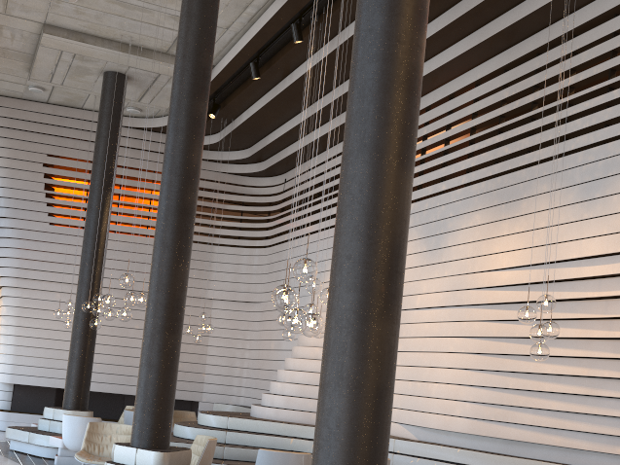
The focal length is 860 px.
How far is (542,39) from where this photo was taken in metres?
9.18

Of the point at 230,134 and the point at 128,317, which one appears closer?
the point at 128,317

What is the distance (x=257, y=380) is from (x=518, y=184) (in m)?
7.95

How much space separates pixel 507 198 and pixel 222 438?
4.91 m

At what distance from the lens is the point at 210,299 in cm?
1667

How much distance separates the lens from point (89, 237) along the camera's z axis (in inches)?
525

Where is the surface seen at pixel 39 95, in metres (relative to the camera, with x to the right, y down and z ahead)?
(-4.89, -2.45, 15.91)

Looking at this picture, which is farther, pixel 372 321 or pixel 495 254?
pixel 495 254

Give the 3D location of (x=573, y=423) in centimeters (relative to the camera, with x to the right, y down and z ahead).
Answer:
(263, 190, 836)

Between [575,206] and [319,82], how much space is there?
536cm

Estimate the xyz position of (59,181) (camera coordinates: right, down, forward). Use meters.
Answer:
(-4.68, -0.94, 16.31)

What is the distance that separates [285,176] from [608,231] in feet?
31.1

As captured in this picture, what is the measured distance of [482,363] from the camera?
933 cm

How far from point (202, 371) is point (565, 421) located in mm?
9163

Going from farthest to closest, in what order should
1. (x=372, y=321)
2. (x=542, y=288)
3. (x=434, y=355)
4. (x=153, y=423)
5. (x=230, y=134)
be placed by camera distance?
1. (x=230, y=134)
2. (x=434, y=355)
3. (x=542, y=288)
4. (x=153, y=423)
5. (x=372, y=321)

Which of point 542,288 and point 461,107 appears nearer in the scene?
point 542,288

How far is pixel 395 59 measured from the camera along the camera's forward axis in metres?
4.34

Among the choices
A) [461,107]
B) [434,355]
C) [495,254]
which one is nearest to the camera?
[495,254]

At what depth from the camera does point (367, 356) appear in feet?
13.4

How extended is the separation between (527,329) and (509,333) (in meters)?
0.26

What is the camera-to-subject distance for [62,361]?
52.7ft

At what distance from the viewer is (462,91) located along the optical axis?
35.4ft

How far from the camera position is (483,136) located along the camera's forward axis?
1009cm
